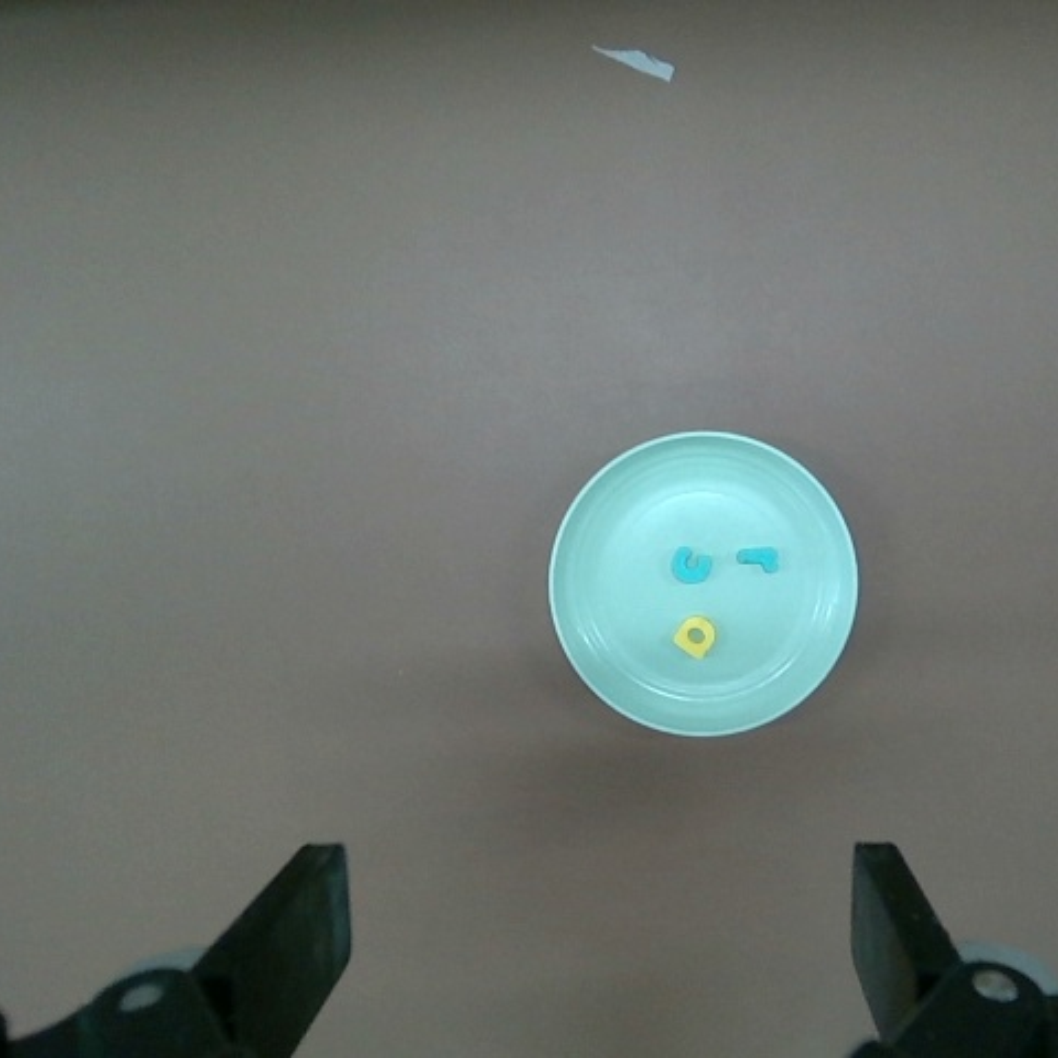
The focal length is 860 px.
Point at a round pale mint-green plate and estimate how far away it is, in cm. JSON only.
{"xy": [710, 494], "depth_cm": 56.3}
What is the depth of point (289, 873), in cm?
13.6
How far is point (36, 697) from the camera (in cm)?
58.0
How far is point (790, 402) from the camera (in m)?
0.563
